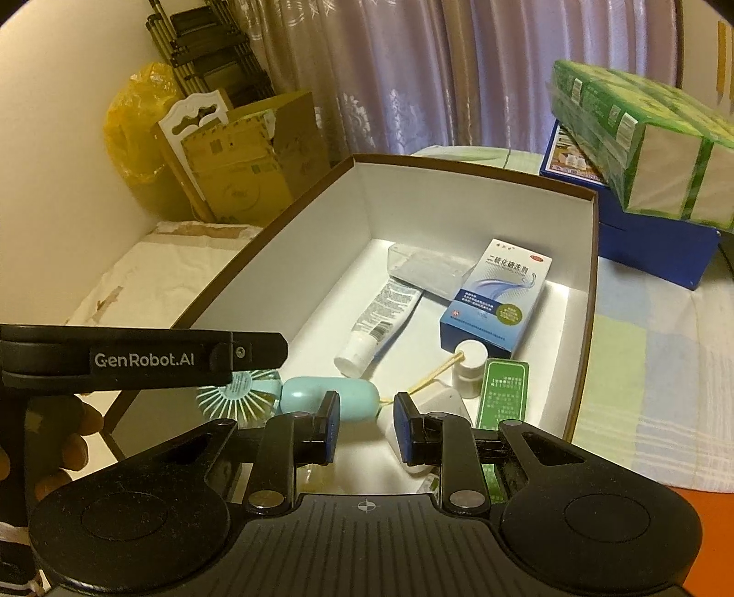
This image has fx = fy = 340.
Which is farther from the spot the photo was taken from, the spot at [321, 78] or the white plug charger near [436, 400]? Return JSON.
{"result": "spot at [321, 78]"}
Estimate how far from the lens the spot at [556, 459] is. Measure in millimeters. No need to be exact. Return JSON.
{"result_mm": 71}
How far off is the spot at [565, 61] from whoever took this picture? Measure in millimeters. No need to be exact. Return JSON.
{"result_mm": 311}
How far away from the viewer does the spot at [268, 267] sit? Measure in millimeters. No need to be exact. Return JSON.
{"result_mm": 279}
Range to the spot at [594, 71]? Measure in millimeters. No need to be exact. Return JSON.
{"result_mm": 274}
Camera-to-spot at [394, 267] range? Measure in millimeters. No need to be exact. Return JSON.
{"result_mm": 374}
